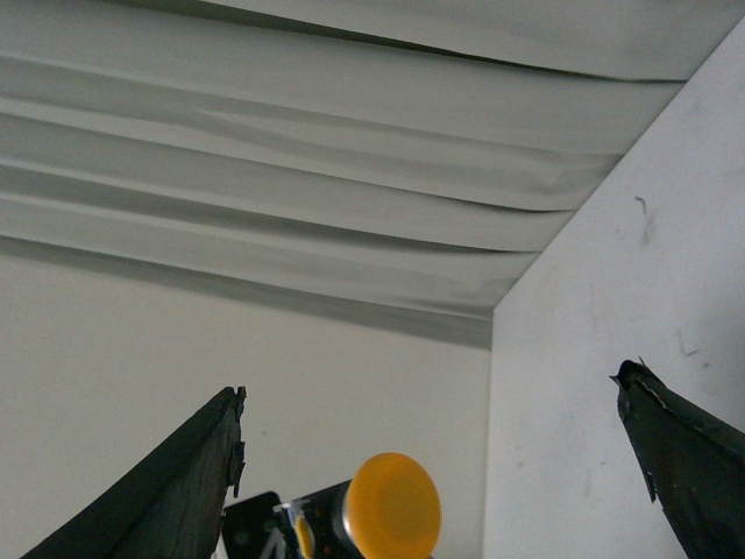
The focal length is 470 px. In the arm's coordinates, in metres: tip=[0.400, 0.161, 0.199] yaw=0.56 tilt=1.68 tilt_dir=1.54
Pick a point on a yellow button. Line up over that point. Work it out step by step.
Yellow button: pixel (394, 515)
Going straight down, the gripper lands: right of the image
Offset right in the image ≈ -0.055 m
Offset up in the image ≈ 0.074 m
Image right, in the arm's axes = (cos(yaw), sin(yaw)) = (cos(0.56), sin(0.56)) = (0.847, 0.531)
Image up, in the arm's axes = (-sin(yaw), cos(yaw)) = (-0.531, 0.847)
Move = offset right × image right + offset up × image up = -0.055 × (0.847, 0.531) + 0.074 × (-0.531, 0.847) = (-0.086, 0.033) m
Goal = tip + move = (0.400, 0.161) + (-0.086, 0.033) = (0.314, 0.194) m
Length of the move = √((-0.086)² + 0.033²) = 0.092 m
Lined up before the move (within 0.02 m)? 0.092 ≥ 0.02, so no
